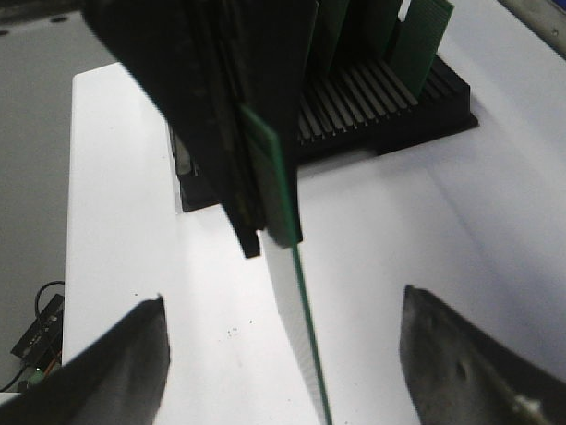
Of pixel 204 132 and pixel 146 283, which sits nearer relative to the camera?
pixel 204 132

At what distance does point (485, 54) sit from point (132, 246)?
1.243ft

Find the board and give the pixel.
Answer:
[295, 298]

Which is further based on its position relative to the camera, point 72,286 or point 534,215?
point 72,286

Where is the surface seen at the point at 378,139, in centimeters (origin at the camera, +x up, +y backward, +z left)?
(6.3, -38.8, -8.1)

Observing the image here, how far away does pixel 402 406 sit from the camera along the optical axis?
28.2 cm

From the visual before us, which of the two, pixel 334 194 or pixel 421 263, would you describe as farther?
pixel 334 194

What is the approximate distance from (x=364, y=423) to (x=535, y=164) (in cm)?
24.1

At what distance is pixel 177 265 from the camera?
0.364 metres

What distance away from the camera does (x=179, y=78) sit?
10.3 cm

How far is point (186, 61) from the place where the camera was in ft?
0.332

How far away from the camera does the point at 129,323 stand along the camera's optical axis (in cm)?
9.7

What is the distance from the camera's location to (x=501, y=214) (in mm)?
347

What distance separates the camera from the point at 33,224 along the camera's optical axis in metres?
1.358

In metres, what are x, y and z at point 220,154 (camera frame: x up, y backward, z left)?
(0.014, -0.113, 0.016)

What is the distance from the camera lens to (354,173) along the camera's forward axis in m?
0.391

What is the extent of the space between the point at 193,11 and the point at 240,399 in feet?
0.849

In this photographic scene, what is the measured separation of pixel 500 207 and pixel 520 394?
0.311 meters
